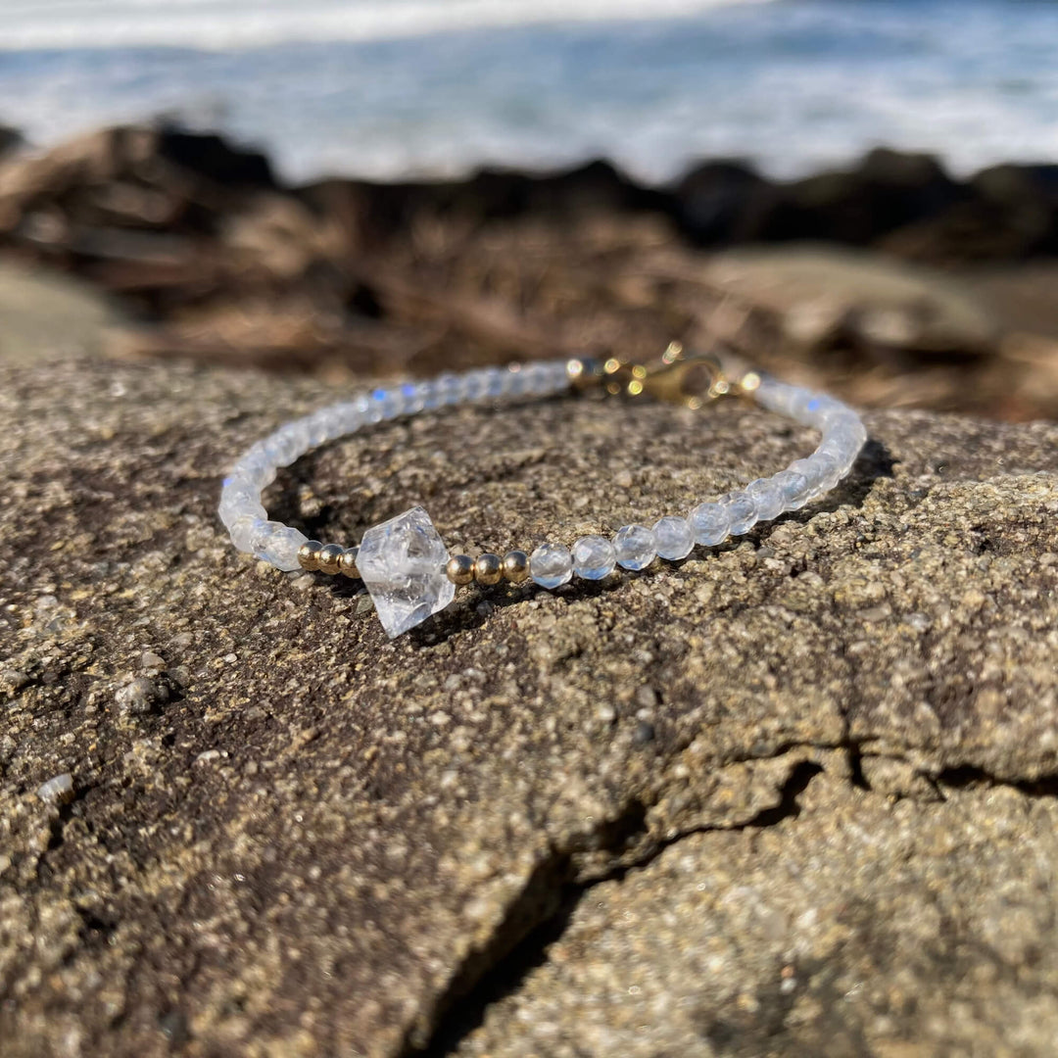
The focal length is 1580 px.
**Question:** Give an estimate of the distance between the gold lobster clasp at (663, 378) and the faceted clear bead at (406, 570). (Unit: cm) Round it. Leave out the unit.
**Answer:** 6

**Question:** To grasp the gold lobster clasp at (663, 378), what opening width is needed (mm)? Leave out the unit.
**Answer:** 7

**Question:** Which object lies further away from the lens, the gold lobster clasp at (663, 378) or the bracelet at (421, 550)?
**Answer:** gold lobster clasp

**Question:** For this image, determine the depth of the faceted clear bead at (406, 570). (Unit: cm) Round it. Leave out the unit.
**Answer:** 13

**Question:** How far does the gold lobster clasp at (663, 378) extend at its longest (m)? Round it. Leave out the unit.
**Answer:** 0.02

